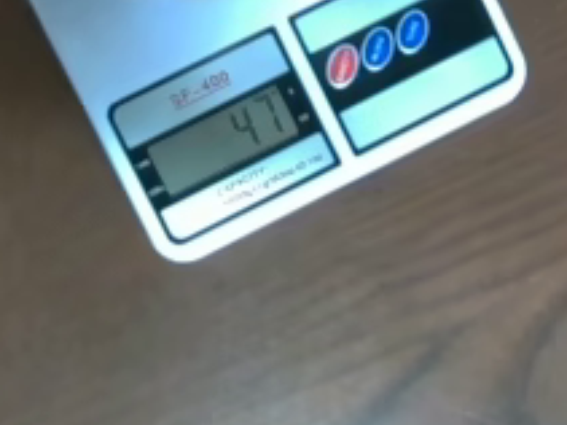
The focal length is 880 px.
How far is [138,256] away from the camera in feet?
1.056

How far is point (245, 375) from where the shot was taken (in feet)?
1.049

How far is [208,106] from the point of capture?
312 mm

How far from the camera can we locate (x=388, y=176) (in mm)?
334

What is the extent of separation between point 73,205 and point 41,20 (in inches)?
2.68

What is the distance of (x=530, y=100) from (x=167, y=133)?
14.0 centimetres

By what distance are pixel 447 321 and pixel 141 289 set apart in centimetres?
11.4

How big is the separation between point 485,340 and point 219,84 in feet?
0.446

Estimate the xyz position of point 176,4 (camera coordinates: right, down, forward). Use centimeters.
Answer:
(-3.9, -7.4, 31.3)

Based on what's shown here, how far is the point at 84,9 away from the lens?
0.311 metres

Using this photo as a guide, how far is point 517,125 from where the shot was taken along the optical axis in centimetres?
34.2

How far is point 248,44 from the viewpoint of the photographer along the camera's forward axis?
315 millimetres

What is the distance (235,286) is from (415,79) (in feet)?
0.328

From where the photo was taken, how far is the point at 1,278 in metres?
0.316

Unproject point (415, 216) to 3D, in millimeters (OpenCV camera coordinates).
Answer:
(49, 2, 333)

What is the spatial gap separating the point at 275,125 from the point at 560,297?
0.411 feet

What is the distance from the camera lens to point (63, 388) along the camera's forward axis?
1.027 feet

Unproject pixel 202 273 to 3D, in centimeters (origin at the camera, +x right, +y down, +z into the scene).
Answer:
(-3.1, 2.3, 32.3)

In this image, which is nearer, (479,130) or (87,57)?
(87,57)
